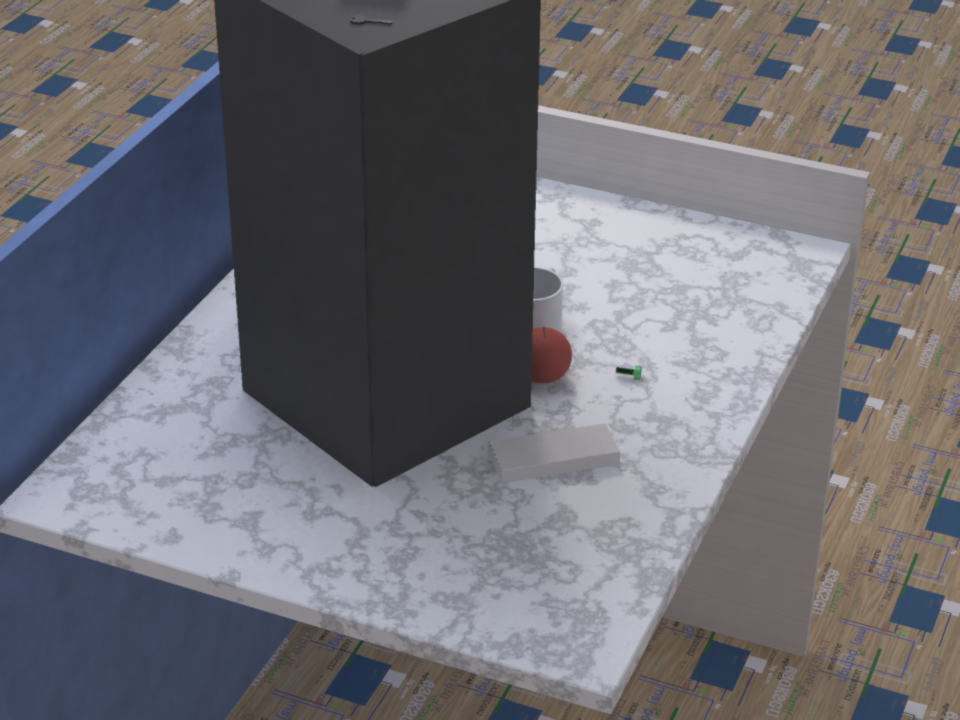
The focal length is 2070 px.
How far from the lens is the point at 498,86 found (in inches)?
97.32

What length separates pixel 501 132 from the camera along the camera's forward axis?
2512 mm

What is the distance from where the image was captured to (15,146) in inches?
201.88

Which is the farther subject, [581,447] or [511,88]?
[581,447]

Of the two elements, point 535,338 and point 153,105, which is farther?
point 153,105

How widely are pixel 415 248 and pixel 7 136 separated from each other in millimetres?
2921

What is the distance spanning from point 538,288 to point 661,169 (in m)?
0.376

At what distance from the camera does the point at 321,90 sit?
7.832 feet

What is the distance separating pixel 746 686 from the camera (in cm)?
356.5

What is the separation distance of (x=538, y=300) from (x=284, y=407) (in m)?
0.391

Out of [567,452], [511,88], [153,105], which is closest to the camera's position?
[511,88]

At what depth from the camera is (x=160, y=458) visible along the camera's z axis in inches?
106.15

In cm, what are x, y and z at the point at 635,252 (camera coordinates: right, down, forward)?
(23.5, -16.3, 312.4)

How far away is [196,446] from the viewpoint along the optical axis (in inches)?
107.01

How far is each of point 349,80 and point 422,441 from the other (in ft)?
1.786

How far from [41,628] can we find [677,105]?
2.921 m

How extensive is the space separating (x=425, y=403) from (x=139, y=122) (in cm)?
279.0

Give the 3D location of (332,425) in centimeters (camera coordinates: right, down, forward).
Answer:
(-19.0, 8.5, 266.7)

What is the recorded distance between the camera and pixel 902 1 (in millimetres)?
5856

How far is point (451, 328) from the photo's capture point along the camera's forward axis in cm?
261.1

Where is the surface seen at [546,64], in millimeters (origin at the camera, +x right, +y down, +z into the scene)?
(178, -789, 5517)

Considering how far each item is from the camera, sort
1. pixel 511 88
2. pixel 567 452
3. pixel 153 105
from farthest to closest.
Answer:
pixel 153 105 → pixel 567 452 → pixel 511 88
